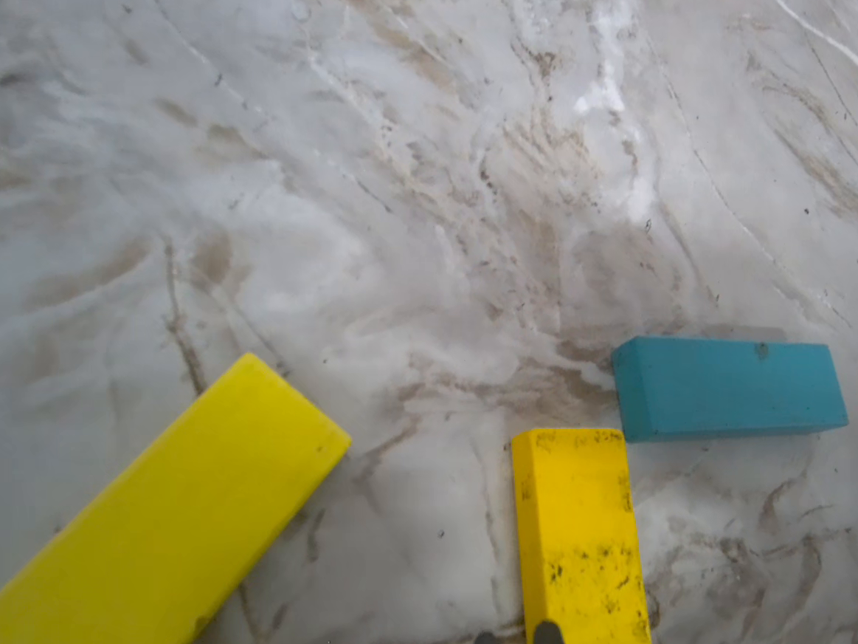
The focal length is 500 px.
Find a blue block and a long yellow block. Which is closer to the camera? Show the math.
Blue block: pixel (727, 385), depth ≈ 16.1 cm
Long yellow block: pixel (107, 574), depth ≈ 9.1 cm
Compare the depths: 9.1 < 16.1
Answer: long yellow block
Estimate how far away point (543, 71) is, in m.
0.188
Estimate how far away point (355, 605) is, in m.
0.117
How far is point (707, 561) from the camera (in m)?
0.158
